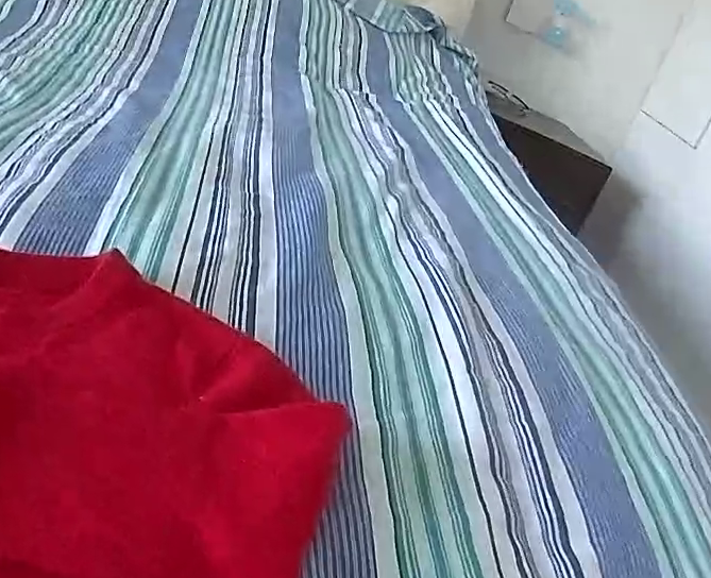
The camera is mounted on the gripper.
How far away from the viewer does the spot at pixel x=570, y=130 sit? Roughly 72.5in.
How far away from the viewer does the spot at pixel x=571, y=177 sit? Roughly 63.6in.
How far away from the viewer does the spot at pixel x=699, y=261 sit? Roughly 56.8in.
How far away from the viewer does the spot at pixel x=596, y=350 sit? Roughly 21.6in.
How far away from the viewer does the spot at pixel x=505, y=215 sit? Roughly 30.9in.
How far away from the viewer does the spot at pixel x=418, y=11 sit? Roughly 58.3in.
